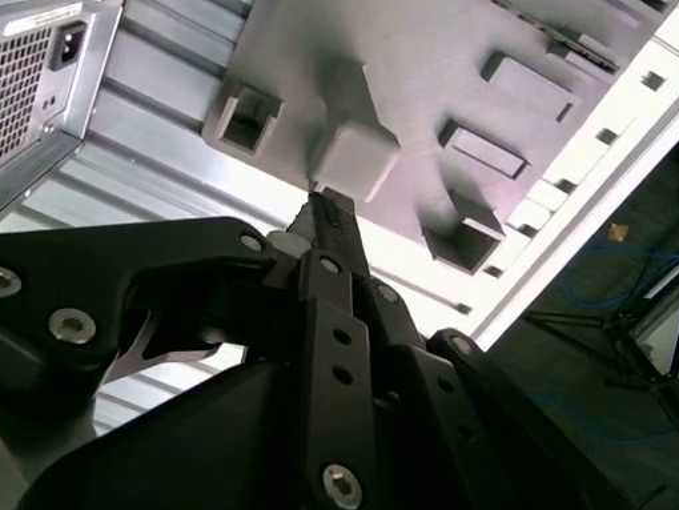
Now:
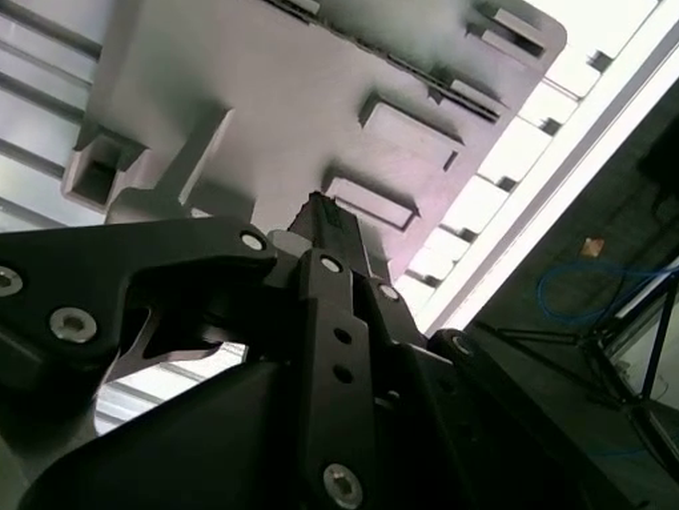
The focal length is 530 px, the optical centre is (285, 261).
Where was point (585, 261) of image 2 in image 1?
[610, 246]
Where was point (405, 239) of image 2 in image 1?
[515, 187]
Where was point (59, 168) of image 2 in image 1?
[195, 122]
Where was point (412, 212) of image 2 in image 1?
[523, 161]
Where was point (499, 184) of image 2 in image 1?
[600, 137]
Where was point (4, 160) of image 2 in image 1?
[144, 115]
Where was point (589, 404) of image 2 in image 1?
[610, 389]
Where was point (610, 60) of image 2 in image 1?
out of view
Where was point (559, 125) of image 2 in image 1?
[662, 80]
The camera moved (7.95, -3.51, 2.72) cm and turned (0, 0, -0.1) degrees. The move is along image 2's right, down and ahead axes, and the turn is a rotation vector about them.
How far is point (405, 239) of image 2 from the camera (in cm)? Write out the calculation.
Same point in image 1: (515, 187)
Lens distortion: small
With the camera's turn undone = (515, 187) rotated by (0, 0, 0.1) degrees = (515, 187)
Disparity in x = 515 - 405 = 110 px
Pixels from centre = 515 - 285 = 230 px
Depth = (focal length · move right - pixels from centre · move ahead) / disparity = (530 · 7.95 - 230 · 2.72) / 110 = (4213.5 - 625.6) / 110 = 3587.9 / 110 = 32.6 cm
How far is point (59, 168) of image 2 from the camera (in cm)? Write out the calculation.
Same point in image 1: (195, 122)
Lens distortion: small
With the camera's turn undone = (195, 122) rotated by (0, 0, 0.1) degrees = (195, 122)
Disparity in x = 195 - 59 = 136 px
Pixels from centre = 195 - 285 = -90 px
Depth = (focal length · move right - pixels from centre · move ahead) / disparity = (530 · 7.95 - (-90) · 2.72) / 136 = (4213.5 - (-244.8)) / 136 = 4458.3 / 136 = 32.8 cm
